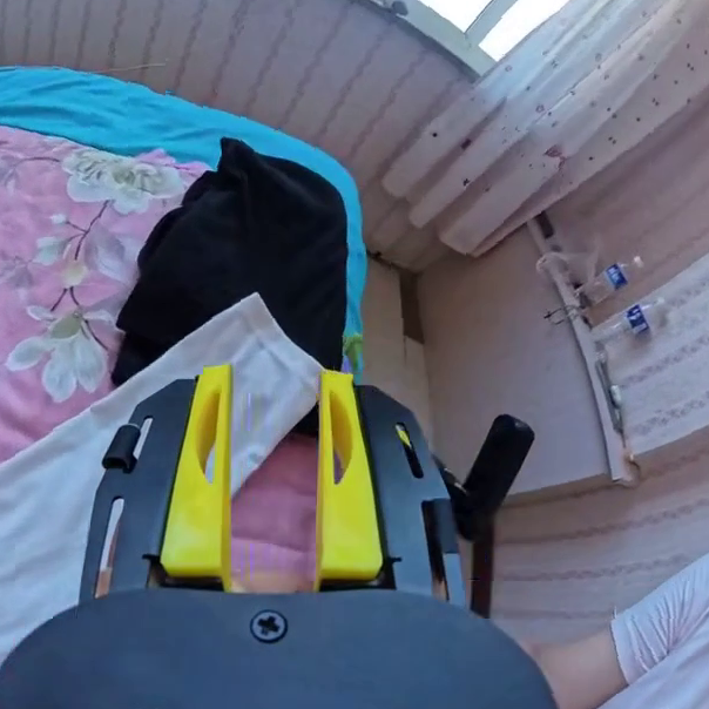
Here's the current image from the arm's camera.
(1) Which is the far one, the spot at pixel 468,329 or the spot at pixel 238,235? Tell me briefly.
Solution: the spot at pixel 468,329
(2) What distance is the spot at pixel 240,175 from the camera at? Give it in cm. Tell me briefly.
Solution: Approximately 35.6 cm.
(3) Give me the range from the camera to the spot at pixel 548,278. Give it in cm. Tell me briefly.
Solution: Roughly 106.4 cm from the viewpoint.
(4) How far away from the viewer does the spot at pixel 139,292 sit? Give it in cm. Tell me briefly.
Solution: The camera is 25.8 cm from the spot at pixel 139,292.
